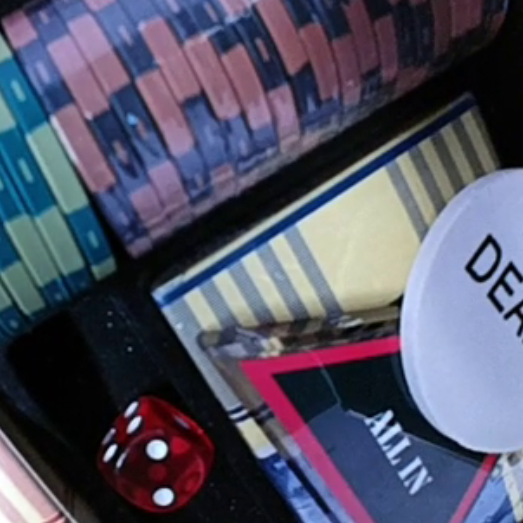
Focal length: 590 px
**Which is physically smaller: the white dealer button, or the red die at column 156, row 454?**
the red die

**For the red die, the stationary target, which direction must the white dealer button be moved horizontally in the image?**
left

**When the red die is moved to the white dealer button, is the motion up or down in the image?**
up

